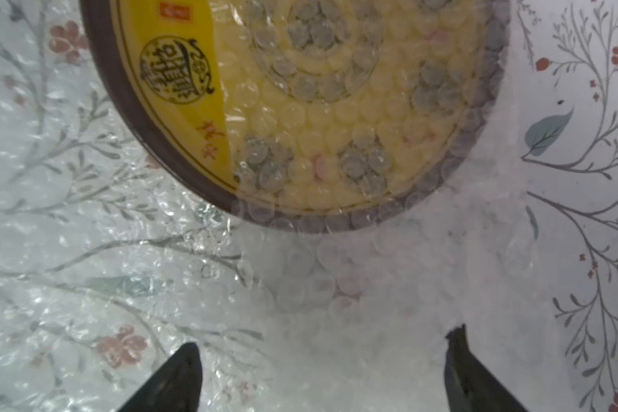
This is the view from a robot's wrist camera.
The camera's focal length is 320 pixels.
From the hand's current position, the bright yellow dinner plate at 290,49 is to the left.
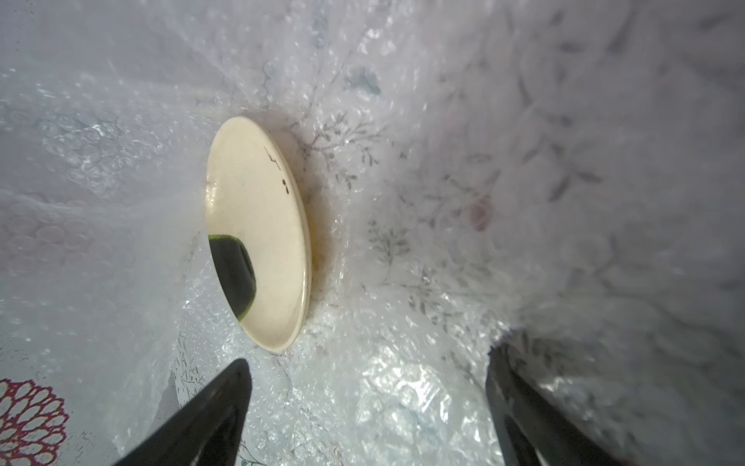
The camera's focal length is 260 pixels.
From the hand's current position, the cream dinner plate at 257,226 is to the left.
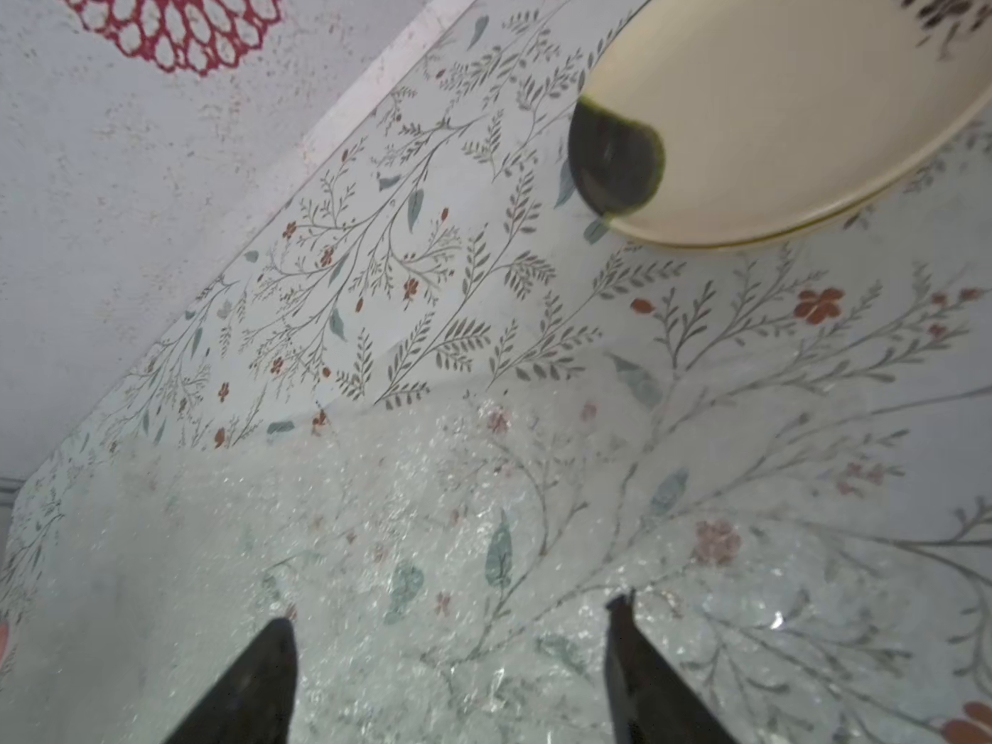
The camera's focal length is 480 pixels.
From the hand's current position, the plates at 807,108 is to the right.
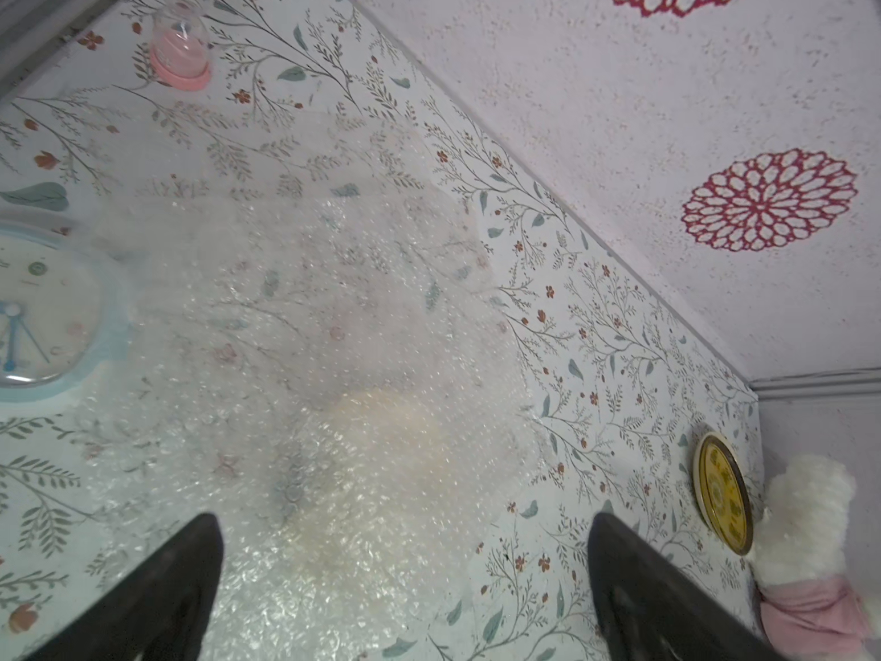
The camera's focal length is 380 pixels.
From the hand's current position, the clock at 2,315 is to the left.
